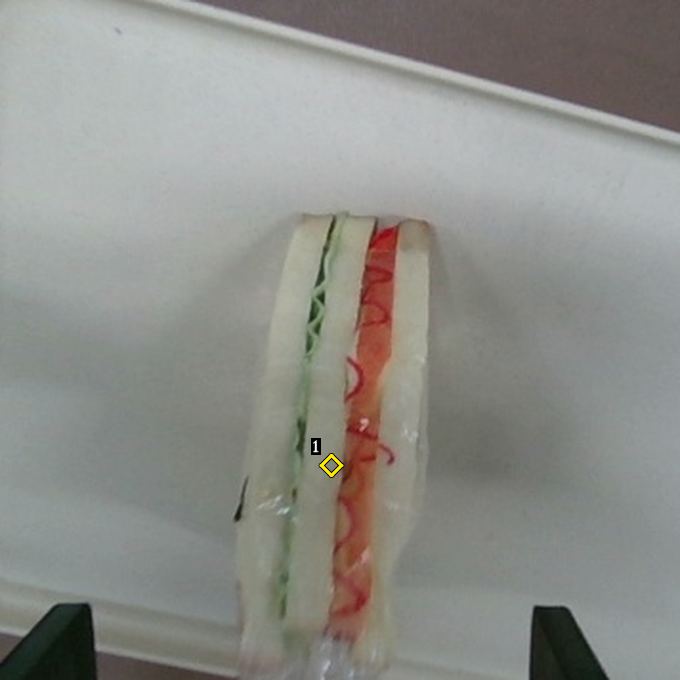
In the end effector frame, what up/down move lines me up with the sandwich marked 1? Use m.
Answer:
up 0.019
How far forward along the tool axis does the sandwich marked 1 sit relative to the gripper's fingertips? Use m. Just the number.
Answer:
0.053
